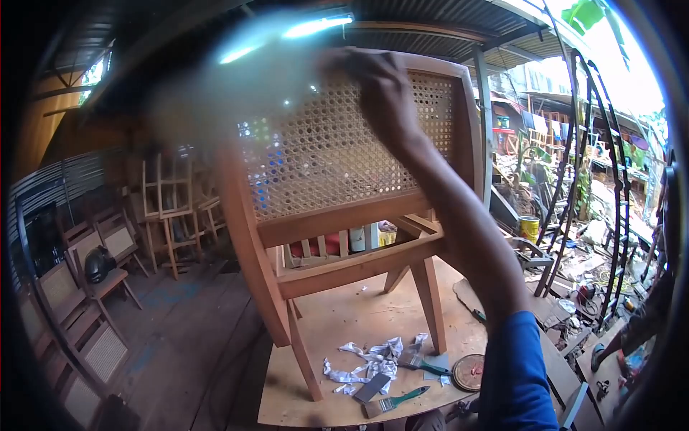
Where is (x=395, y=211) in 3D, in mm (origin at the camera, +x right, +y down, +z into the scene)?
(107, -19, 465)

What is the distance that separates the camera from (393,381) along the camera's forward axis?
559 millimetres

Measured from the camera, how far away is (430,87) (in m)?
0.347

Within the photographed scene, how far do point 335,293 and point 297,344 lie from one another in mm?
559

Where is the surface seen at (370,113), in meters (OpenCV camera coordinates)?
(0.032, -0.137, 0.258)

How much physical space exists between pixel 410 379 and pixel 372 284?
22.97 inches

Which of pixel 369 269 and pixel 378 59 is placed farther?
pixel 369 269

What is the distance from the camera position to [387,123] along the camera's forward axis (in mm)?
254

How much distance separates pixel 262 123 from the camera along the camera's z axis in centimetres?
28.9

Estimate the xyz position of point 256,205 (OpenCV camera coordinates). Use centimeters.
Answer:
(-14.6, -2.4, 34.0)

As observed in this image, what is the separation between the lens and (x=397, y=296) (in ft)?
3.291

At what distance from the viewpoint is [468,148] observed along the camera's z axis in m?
0.373

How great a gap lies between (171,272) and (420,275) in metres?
2.629

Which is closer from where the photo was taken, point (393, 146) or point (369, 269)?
point (393, 146)

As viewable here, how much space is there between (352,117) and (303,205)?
169 millimetres

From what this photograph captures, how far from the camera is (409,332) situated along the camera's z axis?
75.1cm

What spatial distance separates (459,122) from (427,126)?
0.252 feet

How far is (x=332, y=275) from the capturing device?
0.448 metres

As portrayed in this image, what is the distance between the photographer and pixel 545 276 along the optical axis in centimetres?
119.3

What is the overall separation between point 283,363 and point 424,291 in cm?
56.7
